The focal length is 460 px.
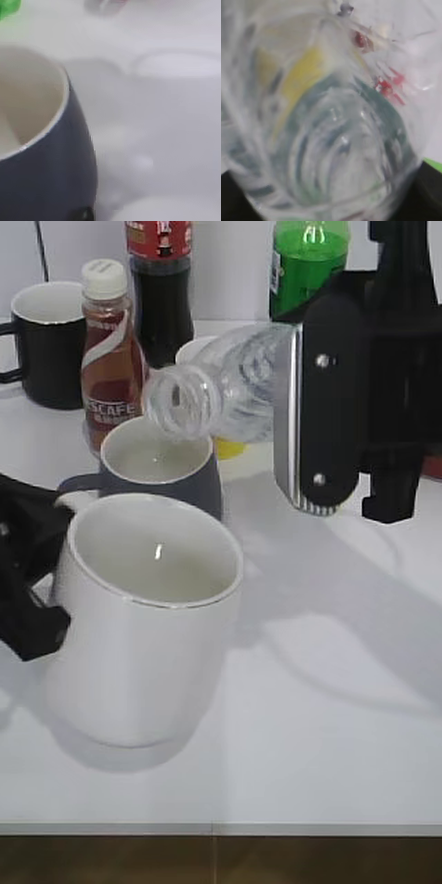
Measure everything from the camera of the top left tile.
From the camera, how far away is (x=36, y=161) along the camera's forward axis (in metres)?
0.183

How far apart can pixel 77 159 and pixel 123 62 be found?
14.5 cm

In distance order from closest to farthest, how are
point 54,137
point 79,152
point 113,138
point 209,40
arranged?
point 54,137
point 79,152
point 113,138
point 209,40

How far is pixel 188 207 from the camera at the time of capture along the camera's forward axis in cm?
8.8

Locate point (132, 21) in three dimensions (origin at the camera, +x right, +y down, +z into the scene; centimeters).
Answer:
(1.8, -7.2, 37.3)

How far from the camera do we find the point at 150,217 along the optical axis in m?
0.086

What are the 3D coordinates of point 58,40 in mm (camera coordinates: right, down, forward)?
(-41, -56, 362)

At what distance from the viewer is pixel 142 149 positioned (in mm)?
277

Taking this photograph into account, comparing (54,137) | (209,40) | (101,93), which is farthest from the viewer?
(209,40)

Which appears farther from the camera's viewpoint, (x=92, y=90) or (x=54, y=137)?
(x=92, y=90)

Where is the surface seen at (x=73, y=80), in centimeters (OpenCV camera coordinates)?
(-2.6, -2.2, 32.7)

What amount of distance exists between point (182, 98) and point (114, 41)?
0.081m

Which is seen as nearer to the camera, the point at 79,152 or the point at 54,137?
the point at 54,137

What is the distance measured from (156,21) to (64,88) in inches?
7.43

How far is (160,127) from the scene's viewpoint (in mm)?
289

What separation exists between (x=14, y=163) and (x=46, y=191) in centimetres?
2.5

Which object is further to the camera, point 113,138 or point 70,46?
point 70,46

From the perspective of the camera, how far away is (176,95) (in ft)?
1.013

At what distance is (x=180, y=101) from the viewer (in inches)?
11.98

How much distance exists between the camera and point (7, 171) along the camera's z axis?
178mm

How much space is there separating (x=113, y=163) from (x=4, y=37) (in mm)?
161

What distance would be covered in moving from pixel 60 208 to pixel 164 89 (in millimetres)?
136

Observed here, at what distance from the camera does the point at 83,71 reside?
1.093 feet
